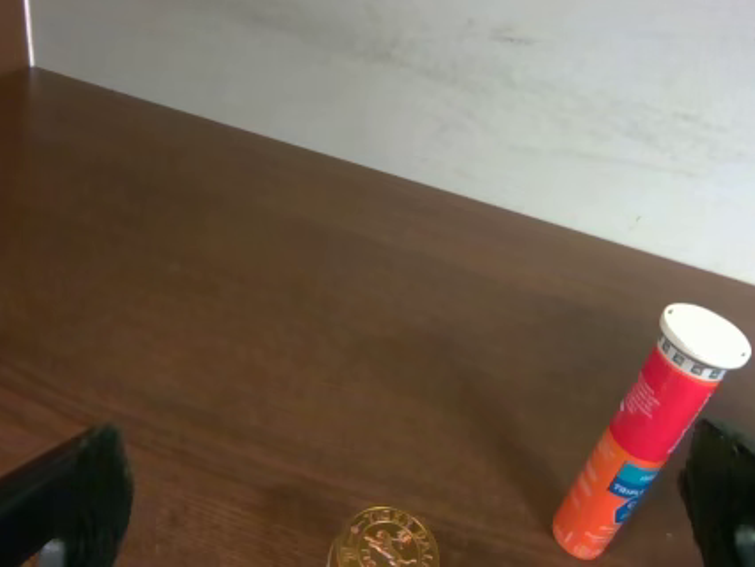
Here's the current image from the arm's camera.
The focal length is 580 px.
**If a printer prints this photo starting from its top edge, which of the gold lid or the white cap at (704,335) gets printed first?**
the white cap

**Starting at the white cap at (704,335) in the picture, which horizontal direction leads toward the gold lid, left or right?**
left

**Which of the gold lid or the white cap at (704,335) does not have the other one to its right, from the camera's view?**
the white cap

**In a top-to-bottom list of what's in the photo, would the white cap at (704,335) be placed after the gold lid?**
no

